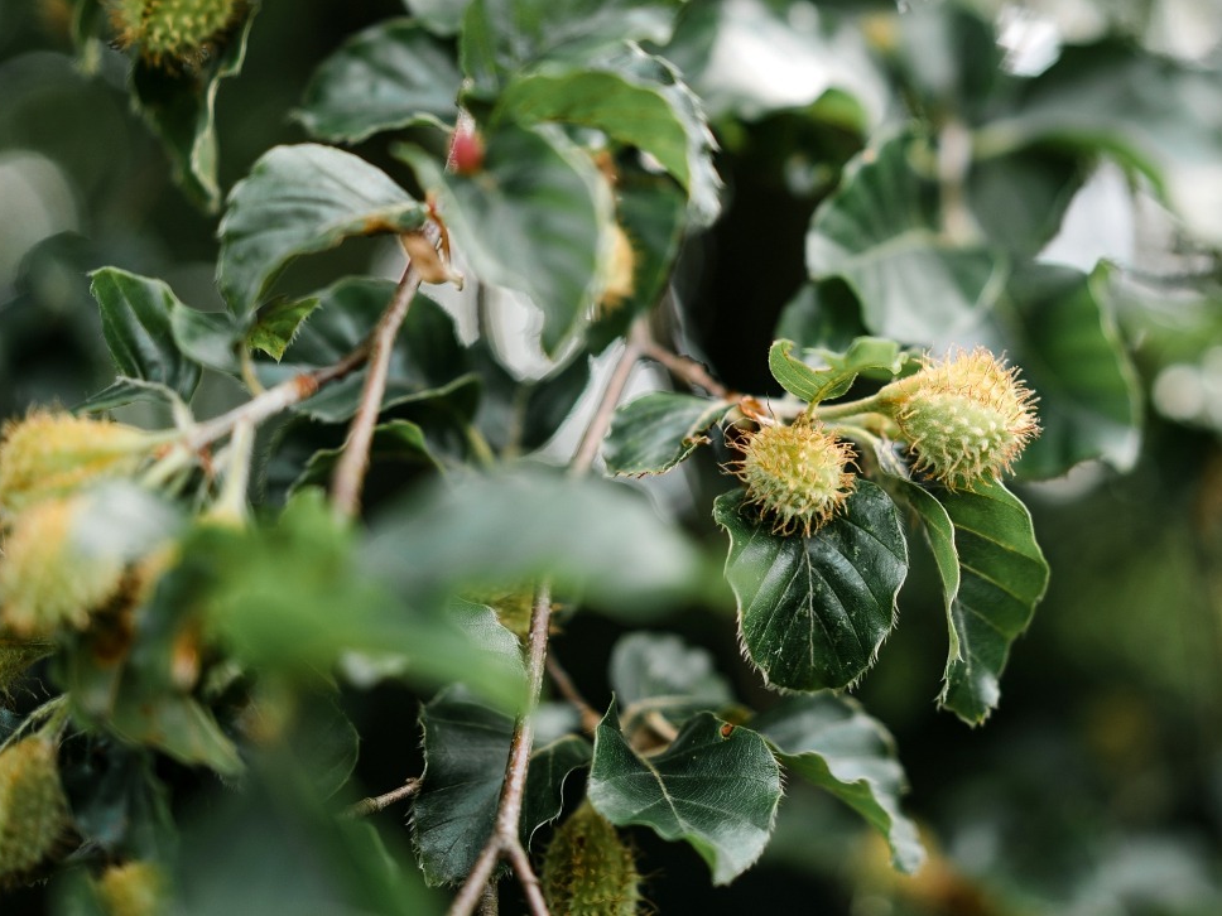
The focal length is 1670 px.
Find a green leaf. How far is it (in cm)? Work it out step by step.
Position in the image: (532, 540)
Edge pixels: (373, 533), (694, 548)
Span in pixels = √((694 - 373)² + (548 - 533)²) = 321 px
Actual span ≈ 3.8 cm
Depth = focal length × actual span / span in pixels = 1670 × 3.8 / 321 = 19.8 cm
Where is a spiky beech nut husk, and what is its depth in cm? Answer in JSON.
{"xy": [58, 458], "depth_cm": 24.3}
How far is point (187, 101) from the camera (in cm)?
32.9
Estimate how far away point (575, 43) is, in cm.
30.1
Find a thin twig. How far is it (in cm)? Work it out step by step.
Position in the image: (370, 396)
Edge pixels: (336, 514), (415, 234)
Span in pixels = √((415 - 336)² + (514 - 234)²) = 291 px
Actual span ≈ 4.4 cm
Depth = focal length × actual span / span in pixels = 1670 × 4.4 / 291 = 25.3 cm
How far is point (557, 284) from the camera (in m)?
0.254
